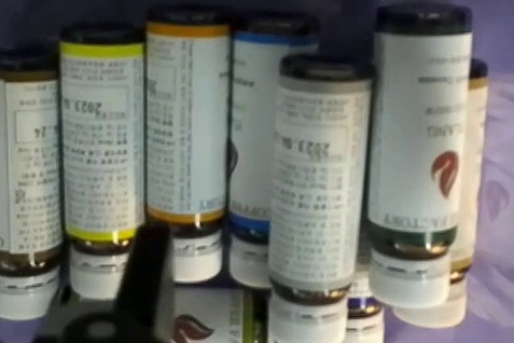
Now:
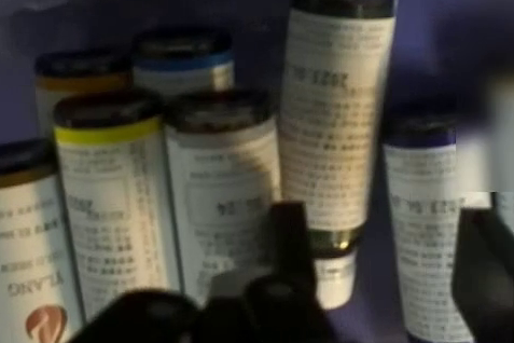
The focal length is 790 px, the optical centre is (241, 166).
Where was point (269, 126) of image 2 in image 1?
moved
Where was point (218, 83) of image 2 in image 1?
moved
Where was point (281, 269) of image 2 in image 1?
on the gripper
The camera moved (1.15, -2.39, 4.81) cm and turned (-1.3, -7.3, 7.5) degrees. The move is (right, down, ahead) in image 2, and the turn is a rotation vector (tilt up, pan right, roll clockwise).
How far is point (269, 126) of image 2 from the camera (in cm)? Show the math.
Match in image 1: it moved, so can't triangulate
Depth by eye: about 17.4 cm
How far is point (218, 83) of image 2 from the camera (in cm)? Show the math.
Match in image 1: it moved, so can't triangulate
Depth by eye: about 17.9 cm
